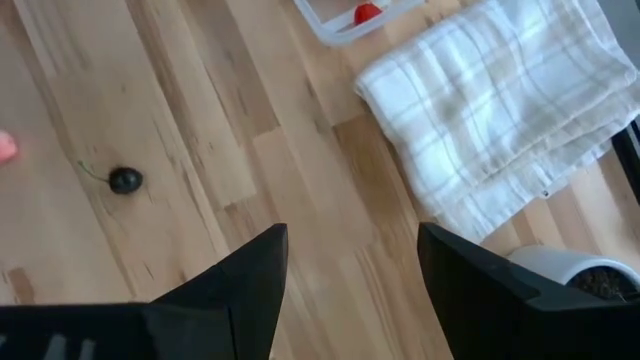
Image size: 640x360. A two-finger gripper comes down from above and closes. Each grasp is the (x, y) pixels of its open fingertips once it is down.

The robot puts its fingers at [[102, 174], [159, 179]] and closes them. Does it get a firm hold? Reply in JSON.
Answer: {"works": true}

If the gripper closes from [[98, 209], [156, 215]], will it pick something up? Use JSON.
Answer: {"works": false, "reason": "misses"}

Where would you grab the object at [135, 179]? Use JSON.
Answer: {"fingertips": [[127, 206], [134, 157]]}

